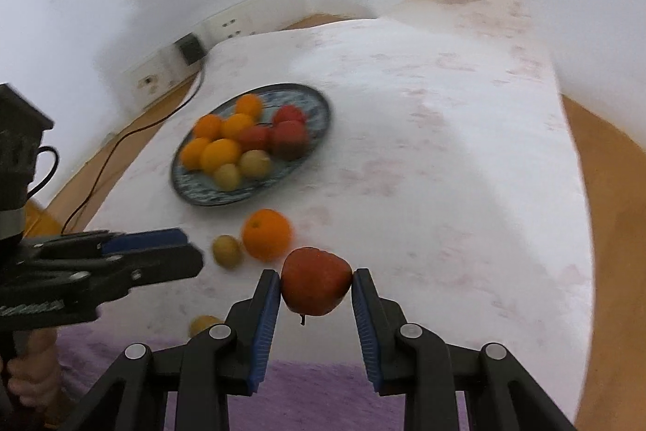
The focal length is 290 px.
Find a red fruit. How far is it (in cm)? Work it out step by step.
Pixel: (315, 278)
Endpoints: (281, 272), (345, 293)
Apparent span = √((345 - 281)² + (293 - 272)²) = 67 px
Physical span ≈ 2.8 cm
Distance = focal length × physical span / apparent span = 290 × 2.8 / 67 = 12.1 cm
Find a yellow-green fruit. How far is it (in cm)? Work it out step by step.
Pixel: (256, 161)
Endpoints: (239, 164), (271, 164)
Apparent span = 271 - 239 = 32 px
Physical span ≈ 2.7 cm
Distance = focal length × physical span / apparent span = 290 × 2.7 / 32 = 24.5 cm
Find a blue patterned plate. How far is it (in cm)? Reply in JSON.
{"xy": [196, 188], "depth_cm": 25.7}
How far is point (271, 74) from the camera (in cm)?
37.7
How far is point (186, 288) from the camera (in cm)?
20.2
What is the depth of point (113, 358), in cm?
16.3
